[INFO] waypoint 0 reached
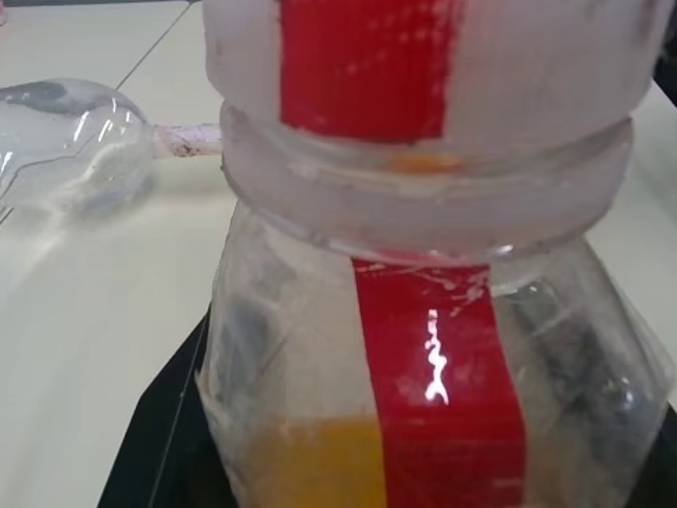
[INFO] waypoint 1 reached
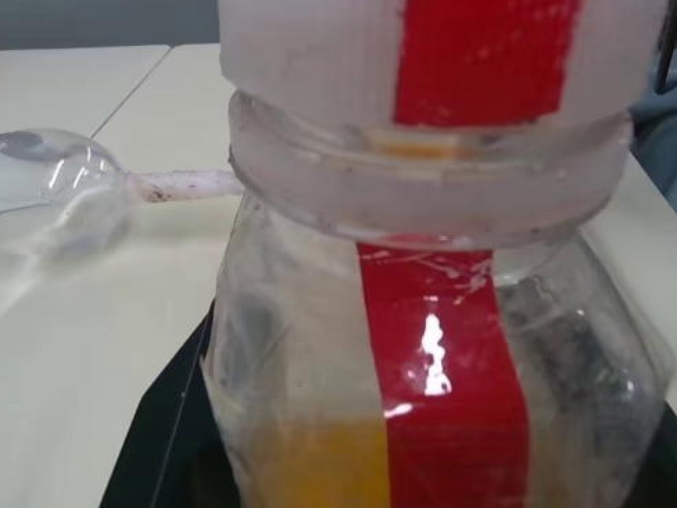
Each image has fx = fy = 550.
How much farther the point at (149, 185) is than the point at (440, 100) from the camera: 20.5 cm.
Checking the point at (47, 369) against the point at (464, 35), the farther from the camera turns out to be the point at (47, 369).
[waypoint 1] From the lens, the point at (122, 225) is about 31.8 cm away.
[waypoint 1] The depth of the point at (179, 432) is 6.2 cm.
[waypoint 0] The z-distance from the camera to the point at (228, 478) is 6.4 cm.
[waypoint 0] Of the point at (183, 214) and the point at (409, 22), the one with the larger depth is the point at (183, 214).
